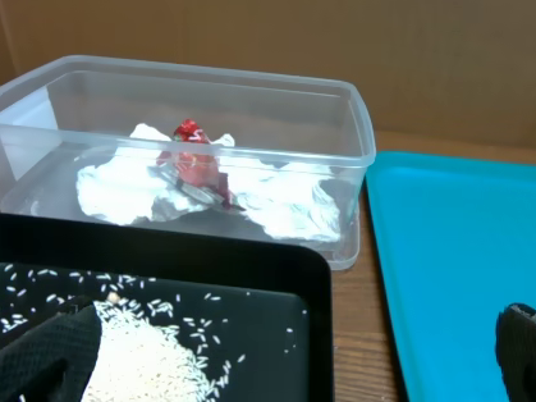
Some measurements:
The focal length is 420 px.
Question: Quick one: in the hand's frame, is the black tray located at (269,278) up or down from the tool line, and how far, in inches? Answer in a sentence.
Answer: Go 5.4 inches down.

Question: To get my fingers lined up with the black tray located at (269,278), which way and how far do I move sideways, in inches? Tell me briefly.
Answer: Looks like 0.9 inches left.

